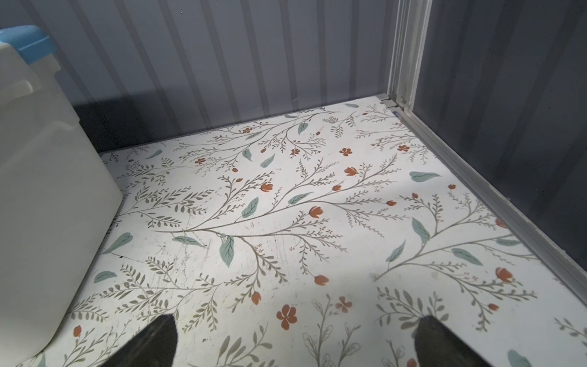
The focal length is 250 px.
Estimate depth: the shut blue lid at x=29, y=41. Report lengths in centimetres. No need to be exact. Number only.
20
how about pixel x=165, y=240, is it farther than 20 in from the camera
no
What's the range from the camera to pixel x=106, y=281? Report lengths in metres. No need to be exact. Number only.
0.24
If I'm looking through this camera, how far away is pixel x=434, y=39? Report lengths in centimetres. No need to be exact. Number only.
38
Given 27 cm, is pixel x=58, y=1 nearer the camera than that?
no
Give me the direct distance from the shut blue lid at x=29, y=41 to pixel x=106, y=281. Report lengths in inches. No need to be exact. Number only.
8
